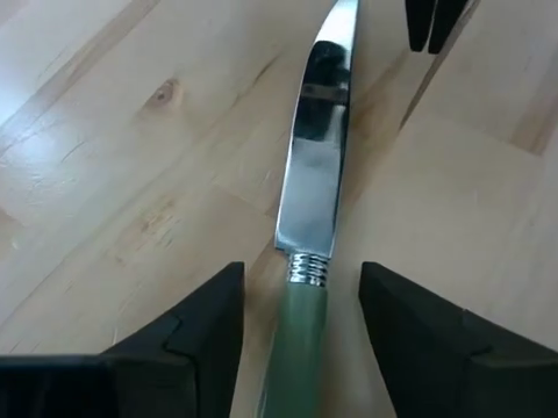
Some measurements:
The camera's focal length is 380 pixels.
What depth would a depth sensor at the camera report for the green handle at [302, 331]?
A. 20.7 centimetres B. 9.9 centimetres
B
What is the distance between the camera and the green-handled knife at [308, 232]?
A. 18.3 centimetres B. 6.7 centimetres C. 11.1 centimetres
C
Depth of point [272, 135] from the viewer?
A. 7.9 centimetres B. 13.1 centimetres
B
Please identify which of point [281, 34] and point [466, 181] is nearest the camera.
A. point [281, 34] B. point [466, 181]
B
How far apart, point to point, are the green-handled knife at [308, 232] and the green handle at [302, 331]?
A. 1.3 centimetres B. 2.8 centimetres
B
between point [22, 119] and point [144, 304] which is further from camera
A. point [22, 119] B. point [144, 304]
A
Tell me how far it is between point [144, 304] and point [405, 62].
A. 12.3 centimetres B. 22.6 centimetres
A
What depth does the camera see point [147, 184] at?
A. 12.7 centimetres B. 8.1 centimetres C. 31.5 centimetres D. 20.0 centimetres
A
